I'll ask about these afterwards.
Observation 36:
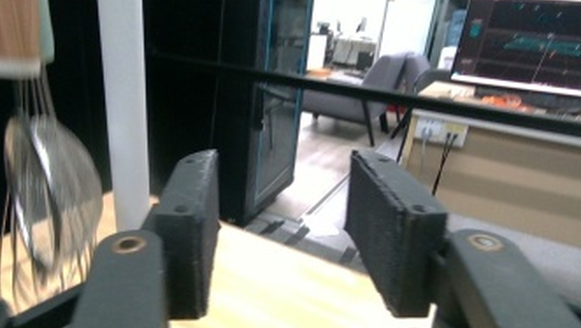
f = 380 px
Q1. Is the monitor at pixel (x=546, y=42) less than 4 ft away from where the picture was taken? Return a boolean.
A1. False

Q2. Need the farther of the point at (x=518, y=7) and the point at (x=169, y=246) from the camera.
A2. The point at (x=518, y=7).

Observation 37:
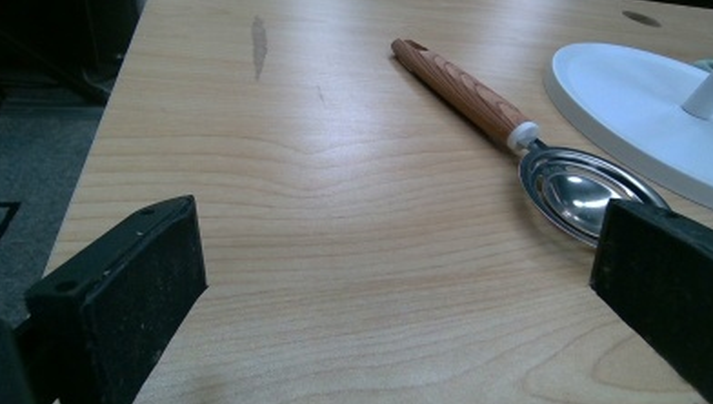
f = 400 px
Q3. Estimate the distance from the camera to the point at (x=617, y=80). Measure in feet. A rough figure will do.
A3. Roughly 1 ft.

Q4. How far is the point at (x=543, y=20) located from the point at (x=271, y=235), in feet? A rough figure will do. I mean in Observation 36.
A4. Roughly 5 ft.

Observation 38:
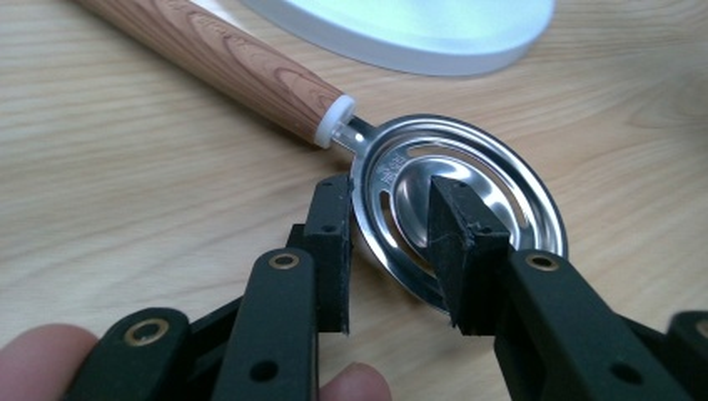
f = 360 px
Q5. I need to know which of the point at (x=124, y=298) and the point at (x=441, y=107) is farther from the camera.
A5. The point at (x=441, y=107).

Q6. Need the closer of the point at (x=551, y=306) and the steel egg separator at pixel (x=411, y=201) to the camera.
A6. The point at (x=551, y=306).

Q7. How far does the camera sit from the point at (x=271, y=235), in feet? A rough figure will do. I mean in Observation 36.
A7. Roughly 6 ft.

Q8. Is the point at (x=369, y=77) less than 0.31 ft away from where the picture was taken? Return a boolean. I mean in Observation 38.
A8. False

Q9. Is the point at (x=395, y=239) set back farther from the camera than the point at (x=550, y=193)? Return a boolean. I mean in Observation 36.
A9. False

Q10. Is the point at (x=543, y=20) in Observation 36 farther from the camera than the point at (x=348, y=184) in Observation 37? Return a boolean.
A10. True

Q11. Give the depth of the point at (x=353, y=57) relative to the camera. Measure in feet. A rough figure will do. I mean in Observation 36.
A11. Roughly 16 ft.

